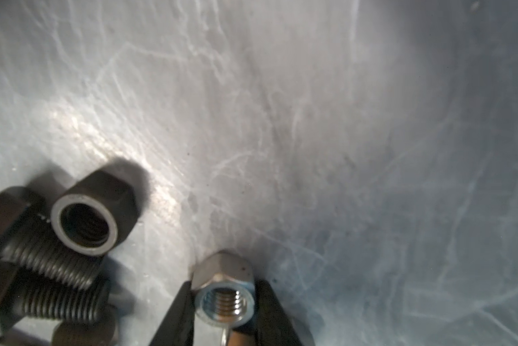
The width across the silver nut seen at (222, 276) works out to 2 centimetres.
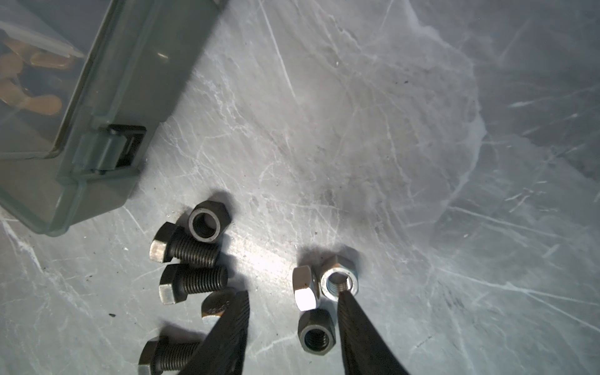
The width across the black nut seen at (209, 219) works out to 2 centimetres.
